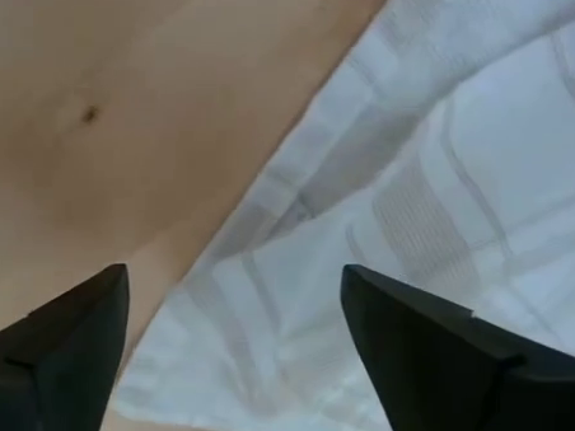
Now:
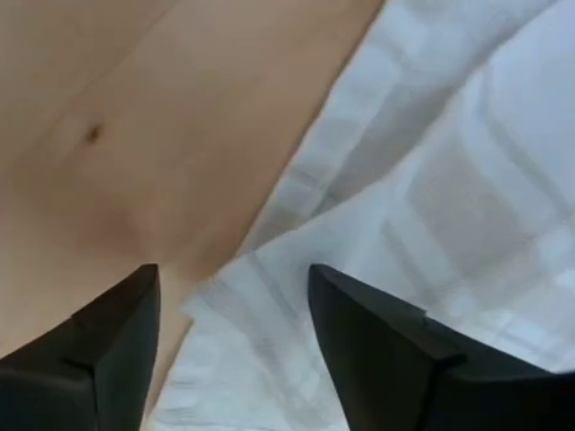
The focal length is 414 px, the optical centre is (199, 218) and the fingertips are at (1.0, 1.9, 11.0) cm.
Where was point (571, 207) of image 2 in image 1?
[504, 230]
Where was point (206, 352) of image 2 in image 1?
[173, 335]
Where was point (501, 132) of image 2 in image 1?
[456, 160]
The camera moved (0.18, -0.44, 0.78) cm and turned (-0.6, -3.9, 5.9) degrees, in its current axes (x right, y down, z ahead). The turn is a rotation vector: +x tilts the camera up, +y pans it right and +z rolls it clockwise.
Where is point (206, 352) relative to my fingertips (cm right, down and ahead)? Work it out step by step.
Match in image 1: (173, 335)
Lens distortion: small
Without the rotation = (173, 335) rotated by (0.6, 3.9, -5.9) degrees = (213, 331)
Shift in y = 331 − 352 = -21 px
Pixels from centre = 331 − 218 = 113 px
Depth = (focal length × move down − pixels from centre × move ahead) / shift = (414 × (-0.44) − 113 × 0.78) / (-21) = (-182.16 − 88.14) / (-21) = -270.3 / (-21) = 12.9 cm
Right of the camera = (x − centre x) × depth / focal length = (206 − 199) × 12.9 / 414 = 0.2 cm
Down from the camera = (y − centre y) × depth / focal length = (352 − 218) × 12.9 / 414 = 4.2 cm
Offset = (right, down, depth) − fingertips = (0.2, 4.2, 12.9) − (1.0, 1.9, 11.0) = (-0.8, 2.3, 1.9) cm
Would the fingertips close on that exact spot? no
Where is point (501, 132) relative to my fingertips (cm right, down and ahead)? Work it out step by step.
Match in image 1: (456, 160)
Lens distortion: small
Without the rotation = (456, 160) rotated by (0.6, 3.9, -5.9) degrees = (489, 124)
Shift in x = 489 − 501 = -12 px
Pixels from centre = 489 − 199 = 290 px
Depth = (focal length × move right − pixels from centre × move ahead) / shift = (414 × 0.18 − 290 × 0.78) / (-12) = (74.52 − 226.2) / (-12) = -151.68 / (-12) = 12.6 cm
Right of the camera = (x − centre x) × depth / focal length = (501 − 199) × 12.6 / 414 = 9.2 cm
Down from the camera = (y − centre y) × depth / focal length = (132 − 218) × 12.6 / 414 = -2.6 cm
Offset = (right, down, depth) − fingertips = (9.2, -2.6, 12.6) − (1.0, 1.9, 11.0) = (8.2, -4.5, 1.6) cm
Would the fingertips close on that exact spot? no
